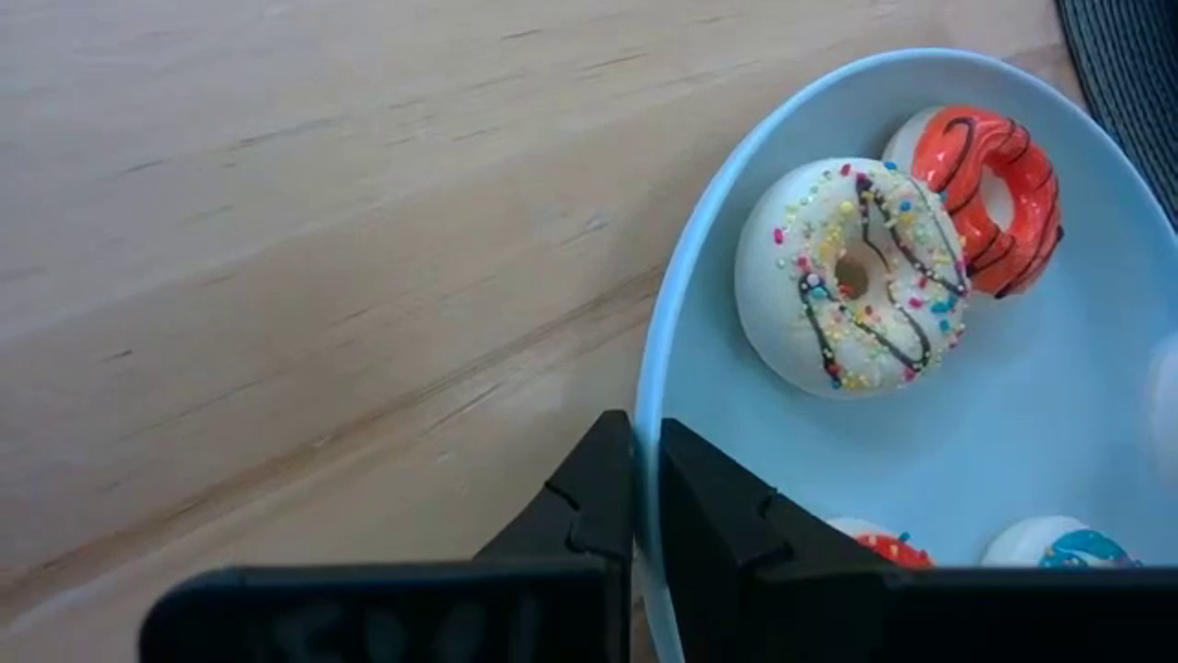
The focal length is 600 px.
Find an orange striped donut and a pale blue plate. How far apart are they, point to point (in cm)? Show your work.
Orange striped donut: at (959, 139), depth ≈ 12.5 cm
Pale blue plate: at (1004, 444), depth ≈ 14.6 cm
Offset in the image plane ≈ 7.3 cm
Depth offset = 14.6 − 12.5 = 2.1 cm
Total distance = √(offset in the image plane² + depth offset²) = √(7.3² + 2.1²) = 7.6 cm
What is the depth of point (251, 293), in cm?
9.6
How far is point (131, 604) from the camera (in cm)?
8.8
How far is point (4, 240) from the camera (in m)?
0.085
